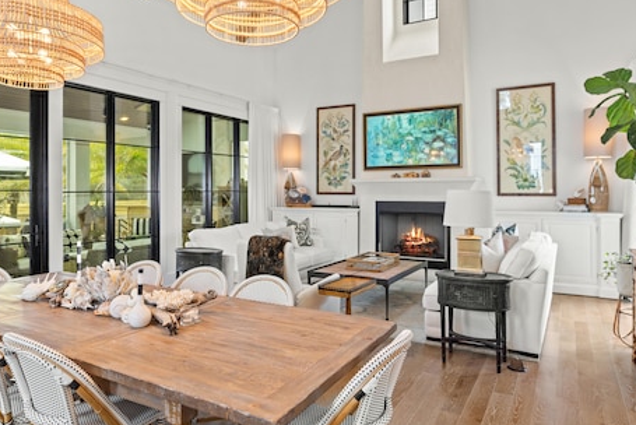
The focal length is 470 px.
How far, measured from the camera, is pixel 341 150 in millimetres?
7996

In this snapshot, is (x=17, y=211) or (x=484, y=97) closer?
(x=17, y=211)

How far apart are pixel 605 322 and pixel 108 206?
5647 millimetres

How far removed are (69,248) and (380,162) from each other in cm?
448

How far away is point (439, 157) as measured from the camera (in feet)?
22.5

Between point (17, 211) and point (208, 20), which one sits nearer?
point (208, 20)

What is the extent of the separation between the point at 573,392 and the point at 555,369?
0.41 meters

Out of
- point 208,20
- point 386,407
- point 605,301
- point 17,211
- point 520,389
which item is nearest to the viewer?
point 386,407

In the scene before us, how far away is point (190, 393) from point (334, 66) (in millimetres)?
7307

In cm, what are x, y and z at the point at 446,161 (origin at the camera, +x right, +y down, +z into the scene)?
(183, -74, 681)

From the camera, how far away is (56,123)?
16.4ft

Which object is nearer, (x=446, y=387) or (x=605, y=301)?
(x=446, y=387)

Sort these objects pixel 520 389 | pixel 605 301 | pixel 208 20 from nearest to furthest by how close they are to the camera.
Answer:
pixel 208 20, pixel 520 389, pixel 605 301

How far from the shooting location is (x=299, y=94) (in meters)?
8.32

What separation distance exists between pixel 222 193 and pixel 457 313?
456 centimetres

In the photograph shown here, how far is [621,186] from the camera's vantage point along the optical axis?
20.1 ft

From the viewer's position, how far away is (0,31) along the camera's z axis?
2.45m

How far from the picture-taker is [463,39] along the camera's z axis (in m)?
6.55

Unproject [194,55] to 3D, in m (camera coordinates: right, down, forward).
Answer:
(-1.82, -2.33, 6.79)

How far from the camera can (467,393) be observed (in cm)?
321

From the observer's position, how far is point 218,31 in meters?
2.43

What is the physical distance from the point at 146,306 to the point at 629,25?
21.9 ft

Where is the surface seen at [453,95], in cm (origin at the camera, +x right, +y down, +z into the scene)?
(189, -164, 663)
